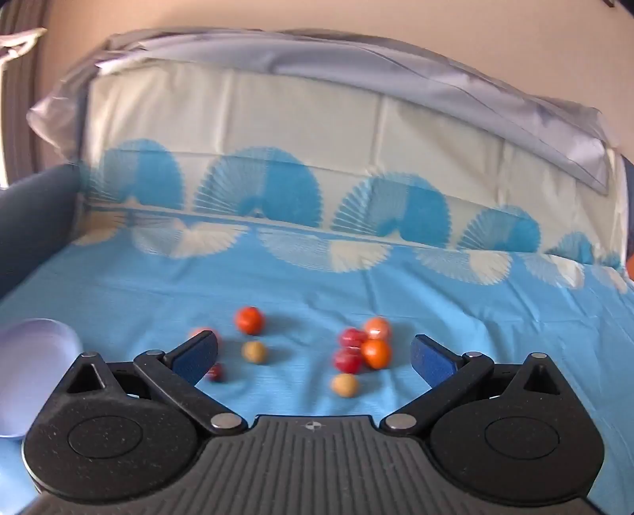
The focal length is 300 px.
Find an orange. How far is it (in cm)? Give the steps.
Position in the image: (375, 351)
Endpoints: (361, 354), (391, 354)
Span in pixels = 391 - 361 = 30 px
Physical span ≈ 3.4 cm
Distance = focal length · physical span / span in pixels = 300 · 3.4 / 30 = 34.0 cm
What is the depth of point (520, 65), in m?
0.58
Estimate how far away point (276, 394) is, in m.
0.28
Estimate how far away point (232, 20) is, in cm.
56.1
